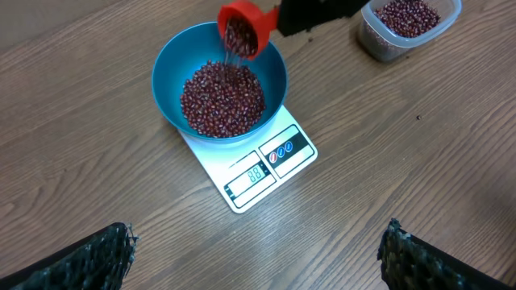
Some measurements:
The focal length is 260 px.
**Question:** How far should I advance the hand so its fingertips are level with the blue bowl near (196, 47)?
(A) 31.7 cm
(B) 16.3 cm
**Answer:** (A)

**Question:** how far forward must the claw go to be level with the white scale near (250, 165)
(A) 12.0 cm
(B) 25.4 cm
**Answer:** (B)

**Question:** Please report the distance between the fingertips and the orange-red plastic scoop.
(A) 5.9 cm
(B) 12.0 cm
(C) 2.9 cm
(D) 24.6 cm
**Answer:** (D)

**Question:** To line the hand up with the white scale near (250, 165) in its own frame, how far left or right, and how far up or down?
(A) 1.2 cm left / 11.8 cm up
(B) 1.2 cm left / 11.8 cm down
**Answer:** (B)

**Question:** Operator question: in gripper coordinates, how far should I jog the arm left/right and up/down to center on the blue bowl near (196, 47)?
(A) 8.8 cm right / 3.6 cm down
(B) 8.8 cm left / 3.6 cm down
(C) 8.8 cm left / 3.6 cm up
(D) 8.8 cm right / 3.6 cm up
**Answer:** (C)

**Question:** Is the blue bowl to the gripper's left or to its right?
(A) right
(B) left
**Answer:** (B)

